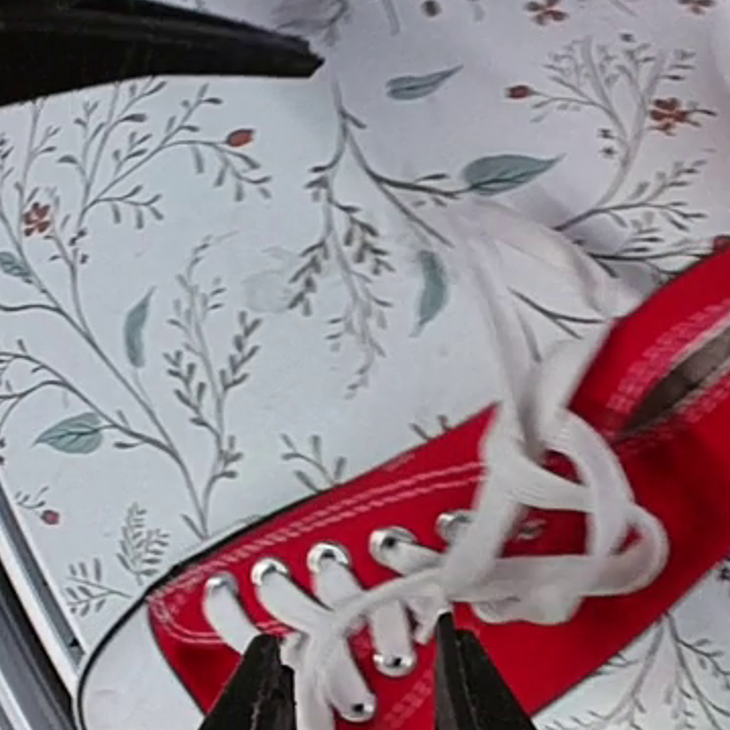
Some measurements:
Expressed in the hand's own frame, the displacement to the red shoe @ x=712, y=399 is 3.1 inches to the right, 0.3 inches up and 2.2 inches forward.
